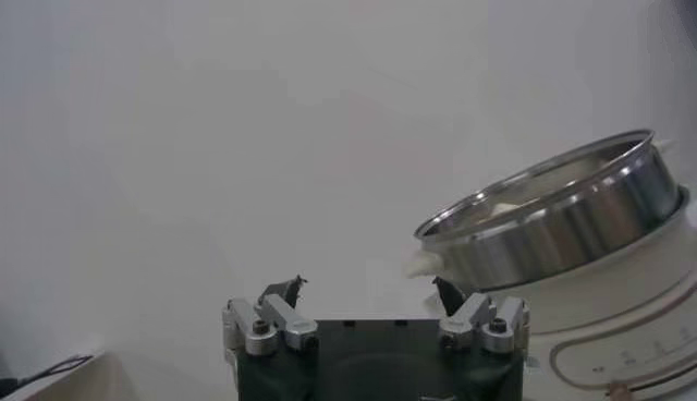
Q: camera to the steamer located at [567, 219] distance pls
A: 32 cm
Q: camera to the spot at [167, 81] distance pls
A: 72 cm
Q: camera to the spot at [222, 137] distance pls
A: 74 cm
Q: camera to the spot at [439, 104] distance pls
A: 79 cm
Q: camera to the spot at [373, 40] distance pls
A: 78 cm
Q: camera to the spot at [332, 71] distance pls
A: 77 cm
